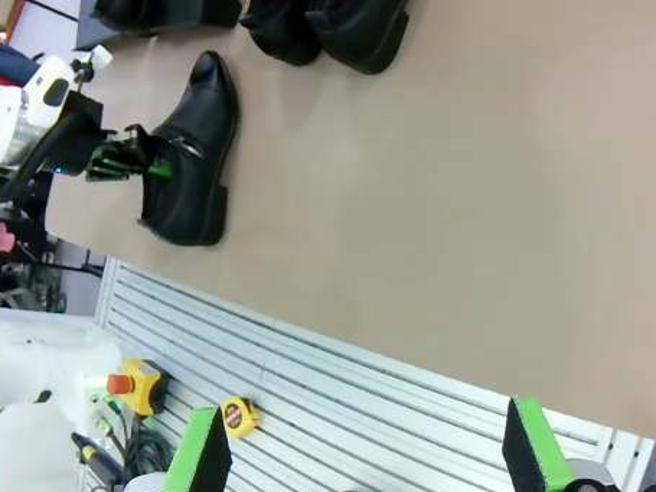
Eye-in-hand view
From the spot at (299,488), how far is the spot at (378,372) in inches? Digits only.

8.6

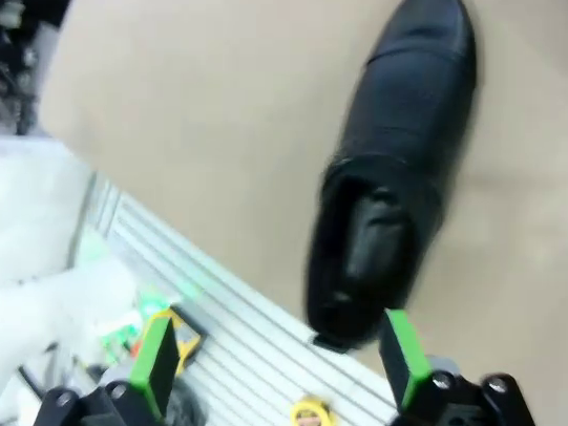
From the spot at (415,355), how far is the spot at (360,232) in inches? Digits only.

4.1

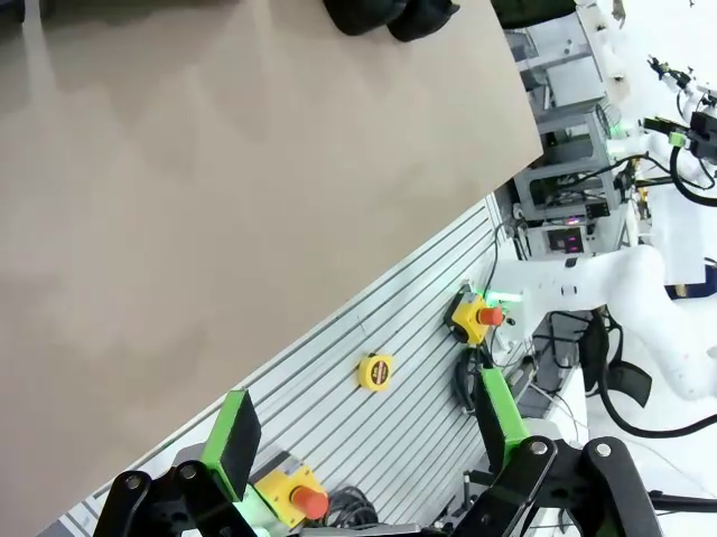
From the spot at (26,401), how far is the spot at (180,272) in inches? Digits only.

6.9

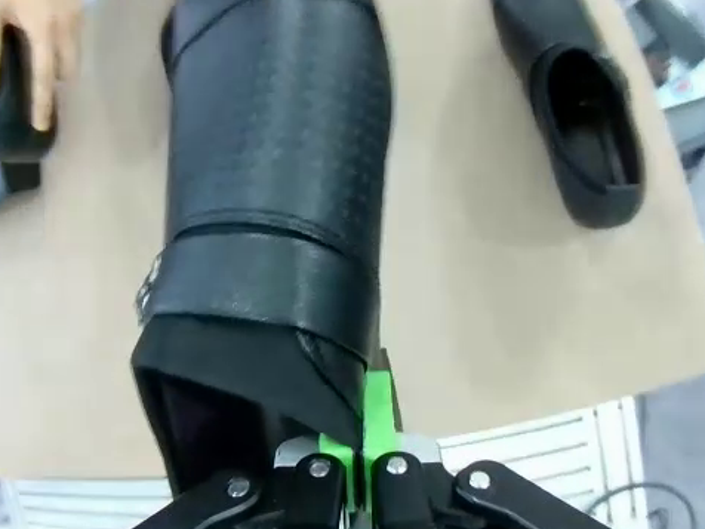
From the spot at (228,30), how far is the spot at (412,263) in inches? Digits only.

13.7

